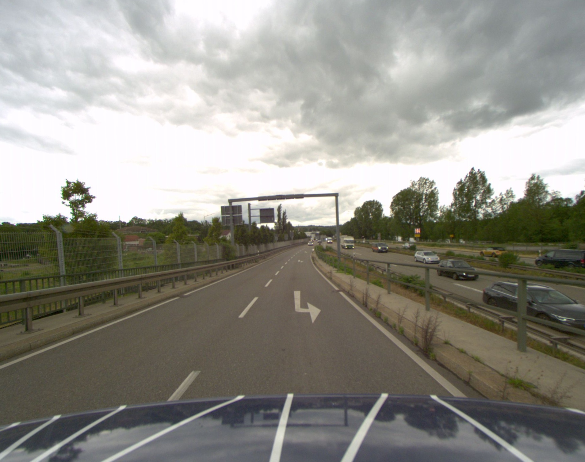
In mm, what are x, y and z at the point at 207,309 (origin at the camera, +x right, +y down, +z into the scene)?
(-2624, 2410, 8335)

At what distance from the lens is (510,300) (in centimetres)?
1205

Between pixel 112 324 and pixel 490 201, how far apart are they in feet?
270

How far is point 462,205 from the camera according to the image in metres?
74.8

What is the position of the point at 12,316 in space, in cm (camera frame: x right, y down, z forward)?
(-511, 156, 494)

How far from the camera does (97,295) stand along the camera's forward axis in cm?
712

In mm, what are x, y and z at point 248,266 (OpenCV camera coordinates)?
(-4399, 3583, 27413)

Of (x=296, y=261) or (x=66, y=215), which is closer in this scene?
(x=66, y=215)

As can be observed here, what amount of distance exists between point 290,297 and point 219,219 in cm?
1752

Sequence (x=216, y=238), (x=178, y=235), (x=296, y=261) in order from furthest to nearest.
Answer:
(x=296, y=261) > (x=216, y=238) > (x=178, y=235)

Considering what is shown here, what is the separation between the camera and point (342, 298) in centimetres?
942

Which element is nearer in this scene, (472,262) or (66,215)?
(66,215)

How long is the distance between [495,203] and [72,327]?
283ft

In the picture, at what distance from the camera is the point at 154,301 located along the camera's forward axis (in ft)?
31.3

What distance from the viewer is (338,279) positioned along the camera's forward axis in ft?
46.3

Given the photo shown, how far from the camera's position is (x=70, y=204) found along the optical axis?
32.6 ft

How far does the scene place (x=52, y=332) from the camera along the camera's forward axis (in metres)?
5.72

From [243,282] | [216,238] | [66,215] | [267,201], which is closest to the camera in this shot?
[66,215]

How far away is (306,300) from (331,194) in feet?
69.0

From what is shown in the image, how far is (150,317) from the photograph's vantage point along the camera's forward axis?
7.59 m

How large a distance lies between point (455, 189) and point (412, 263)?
5799 cm

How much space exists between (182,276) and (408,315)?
998cm

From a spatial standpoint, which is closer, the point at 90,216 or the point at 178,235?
the point at 90,216
